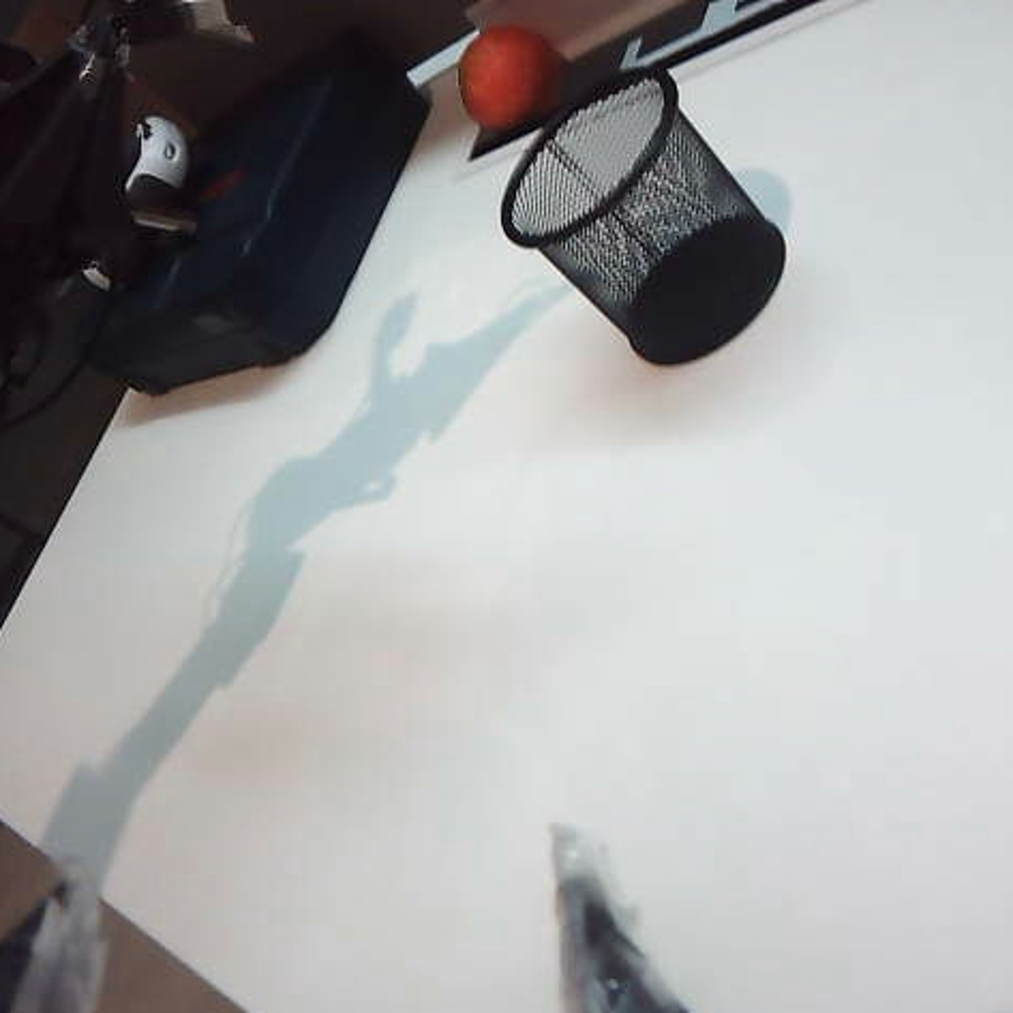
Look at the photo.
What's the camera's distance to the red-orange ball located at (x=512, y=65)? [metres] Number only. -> 0.674
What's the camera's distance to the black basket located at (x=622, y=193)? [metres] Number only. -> 0.389
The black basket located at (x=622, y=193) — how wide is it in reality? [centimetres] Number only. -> 7.9
